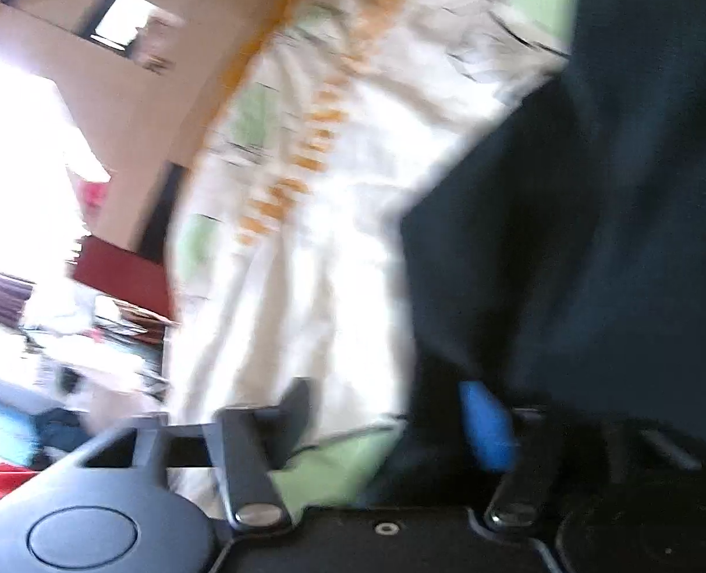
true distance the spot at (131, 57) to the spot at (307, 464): 1.013 m.
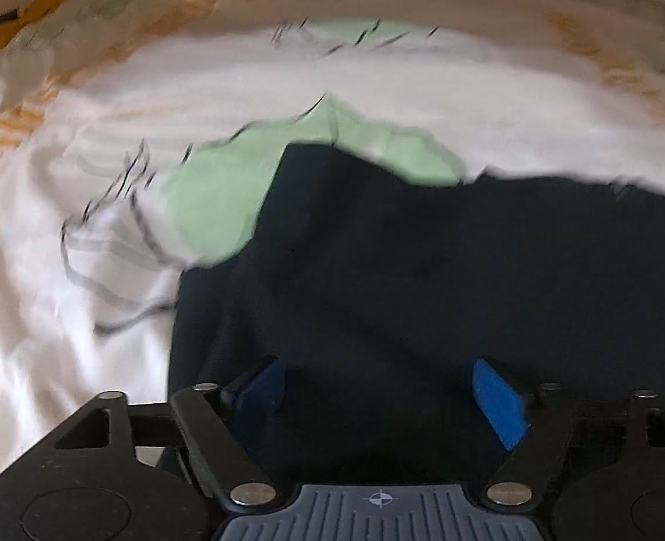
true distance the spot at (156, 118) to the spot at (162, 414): 0.389 m.
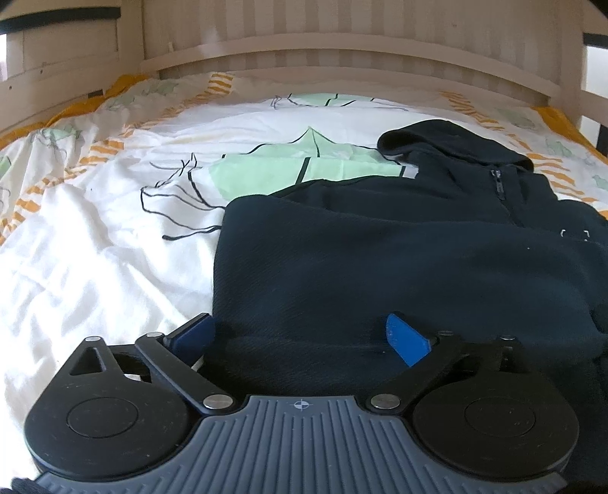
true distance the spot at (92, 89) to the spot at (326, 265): 1.146 m.
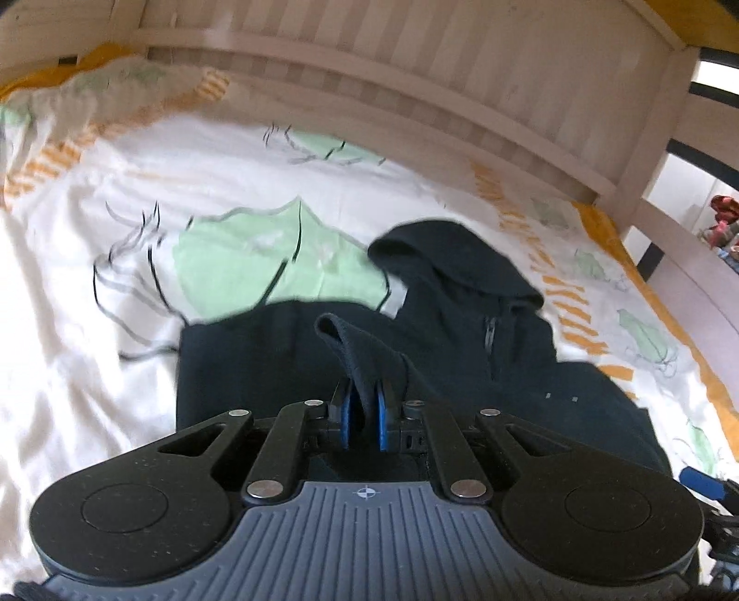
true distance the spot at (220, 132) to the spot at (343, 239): 0.409 m.
